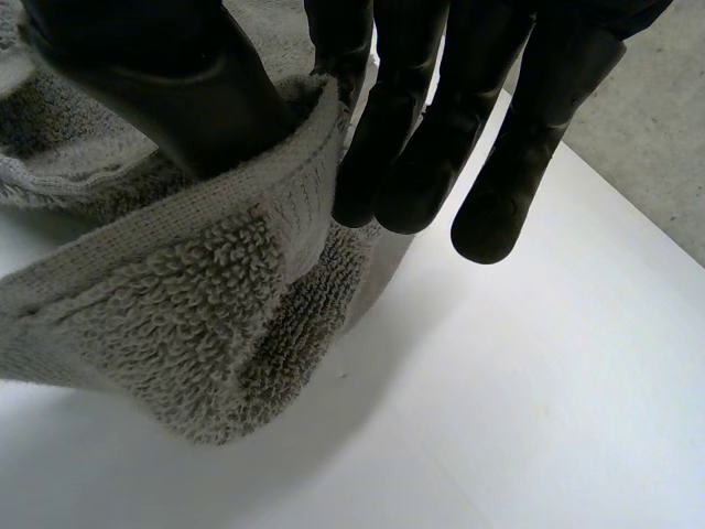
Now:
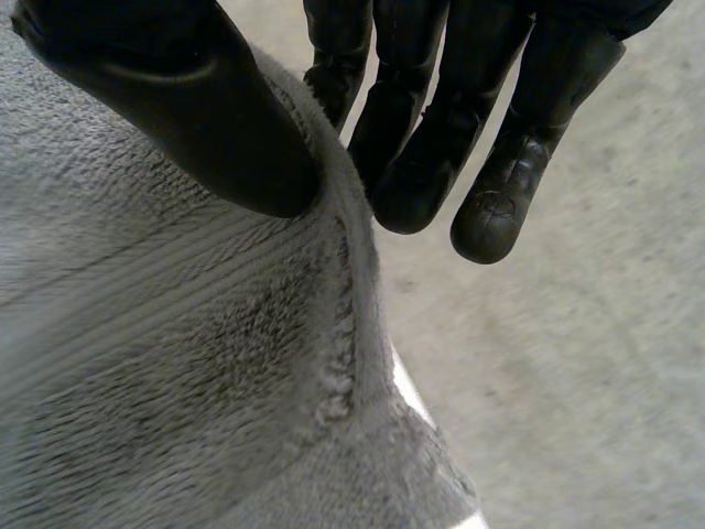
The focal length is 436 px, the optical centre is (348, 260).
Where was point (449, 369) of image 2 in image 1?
[683, 167]
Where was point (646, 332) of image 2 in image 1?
out of view
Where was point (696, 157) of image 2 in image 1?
out of view
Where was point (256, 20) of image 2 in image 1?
out of view
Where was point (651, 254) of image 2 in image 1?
out of view
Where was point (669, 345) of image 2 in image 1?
out of view
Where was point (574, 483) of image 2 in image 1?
out of view
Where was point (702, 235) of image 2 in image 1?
out of view
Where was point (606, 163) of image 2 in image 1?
out of view
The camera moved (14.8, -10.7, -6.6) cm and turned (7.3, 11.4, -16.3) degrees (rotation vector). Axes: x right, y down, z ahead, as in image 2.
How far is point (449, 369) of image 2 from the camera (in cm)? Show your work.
In image 1: (683, 167)
Lens distortion: small
Corrected for the turn = (683, 167) rotated by (-7.3, -11.4, 16.3) degrees = (565, 305)
Parallax in x = 565 - 449 = 116 px
Pixels from centre = 565 - 348 = 217 px
Depth = (focal length * move right - pixels from centre * move ahead) / parallax = (436 * 14.8 - 217 * (-6.6)) / 116 = (6452.8 - (-1432.2)) / 116 = 7885 / 116 = 68.0 cm
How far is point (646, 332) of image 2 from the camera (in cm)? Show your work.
In image 1: out of view, so can't triangulate
Depth ~ 53.7 cm
